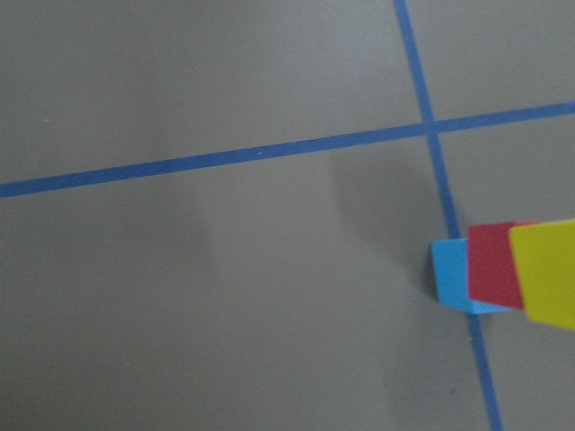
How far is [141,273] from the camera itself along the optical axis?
309 millimetres

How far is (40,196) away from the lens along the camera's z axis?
30.8cm

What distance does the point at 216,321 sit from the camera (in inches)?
12.23

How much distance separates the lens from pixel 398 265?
12.76 inches

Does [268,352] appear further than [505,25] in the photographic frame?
No

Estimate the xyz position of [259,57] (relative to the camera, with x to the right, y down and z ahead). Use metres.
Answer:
(-0.022, -0.125, 0.326)

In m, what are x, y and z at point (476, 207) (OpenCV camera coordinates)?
(0.150, -0.008, 0.332)

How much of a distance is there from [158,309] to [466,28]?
331mm

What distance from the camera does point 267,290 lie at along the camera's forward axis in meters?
0.32

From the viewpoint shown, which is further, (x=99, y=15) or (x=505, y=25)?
(x=505, y=25)

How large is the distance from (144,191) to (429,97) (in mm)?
235

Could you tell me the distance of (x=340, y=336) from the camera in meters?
0.32

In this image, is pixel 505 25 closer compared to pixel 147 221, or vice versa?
pixel 147 221

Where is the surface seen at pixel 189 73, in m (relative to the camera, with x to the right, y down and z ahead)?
(-0.076, -0.111, 0.321)

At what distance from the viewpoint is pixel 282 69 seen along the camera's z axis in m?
0.33

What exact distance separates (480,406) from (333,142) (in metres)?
0.23

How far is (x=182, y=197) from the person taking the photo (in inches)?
12.40

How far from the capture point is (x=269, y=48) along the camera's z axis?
1.074 feet

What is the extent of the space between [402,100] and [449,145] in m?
0.05

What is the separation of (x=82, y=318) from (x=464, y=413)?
297 mm

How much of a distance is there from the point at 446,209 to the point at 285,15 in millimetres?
199
